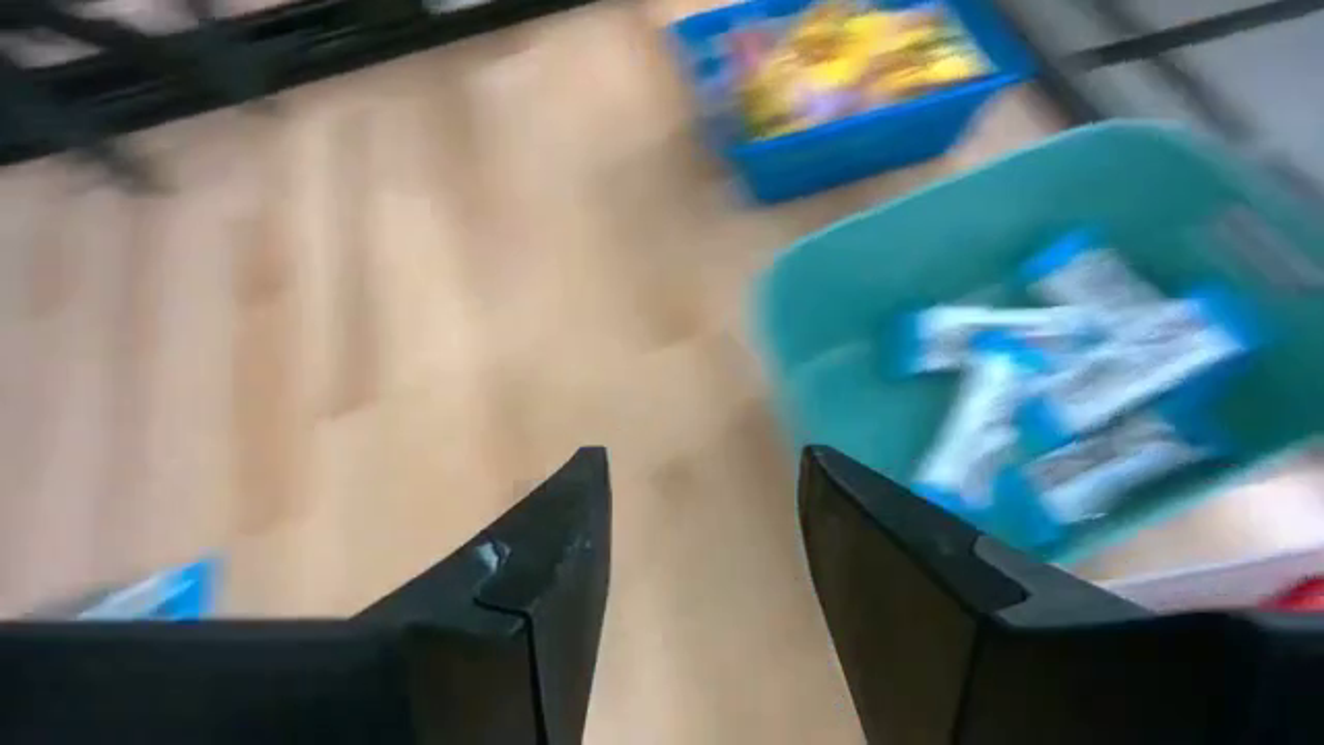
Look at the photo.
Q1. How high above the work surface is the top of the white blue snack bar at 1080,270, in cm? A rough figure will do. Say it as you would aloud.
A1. three centimetres

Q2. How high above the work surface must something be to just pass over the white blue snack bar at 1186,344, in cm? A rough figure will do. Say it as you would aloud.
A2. four centimetres

